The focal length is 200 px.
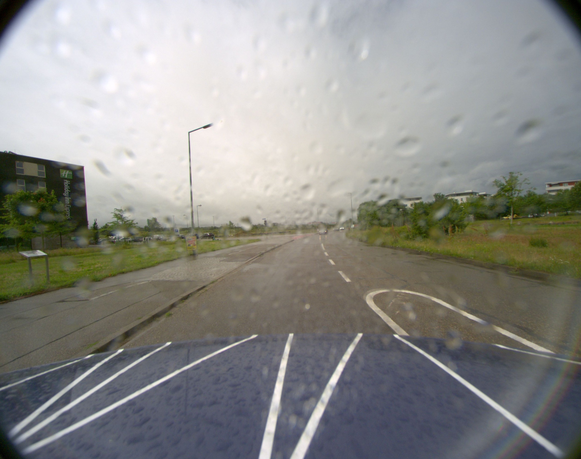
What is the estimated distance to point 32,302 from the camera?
497 cm

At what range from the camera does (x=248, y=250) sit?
1641cm

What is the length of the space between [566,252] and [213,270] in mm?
12946

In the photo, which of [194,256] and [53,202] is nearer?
[194,256]

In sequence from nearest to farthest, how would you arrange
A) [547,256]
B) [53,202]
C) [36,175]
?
[547,256], [53,202], [36,175]

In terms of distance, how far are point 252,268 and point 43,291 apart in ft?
20.2

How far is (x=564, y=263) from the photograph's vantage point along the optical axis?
626 centimetres

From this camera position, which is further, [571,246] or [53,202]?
[53,202]

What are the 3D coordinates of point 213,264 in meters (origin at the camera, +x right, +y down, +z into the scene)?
(-3.94, 1.64, 10.27)

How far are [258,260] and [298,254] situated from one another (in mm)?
3003

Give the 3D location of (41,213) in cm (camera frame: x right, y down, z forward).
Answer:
(-2033, -151, 1659)

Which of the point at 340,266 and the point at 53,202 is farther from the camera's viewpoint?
the point at 53,202

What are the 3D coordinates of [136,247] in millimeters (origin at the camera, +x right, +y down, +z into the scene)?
(-19670, 2021, 25900)

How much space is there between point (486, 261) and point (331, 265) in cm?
566

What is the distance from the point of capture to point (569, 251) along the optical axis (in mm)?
7447

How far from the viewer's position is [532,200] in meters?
57.3

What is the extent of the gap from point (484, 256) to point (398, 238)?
6.70m

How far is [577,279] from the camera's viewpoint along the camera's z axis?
510cm

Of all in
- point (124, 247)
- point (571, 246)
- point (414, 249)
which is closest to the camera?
point (571, 246)

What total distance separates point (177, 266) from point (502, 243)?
16354 millimetres

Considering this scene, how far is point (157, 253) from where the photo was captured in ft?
57.0

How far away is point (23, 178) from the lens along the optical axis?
34.7m

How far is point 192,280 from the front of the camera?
7059 millimetres
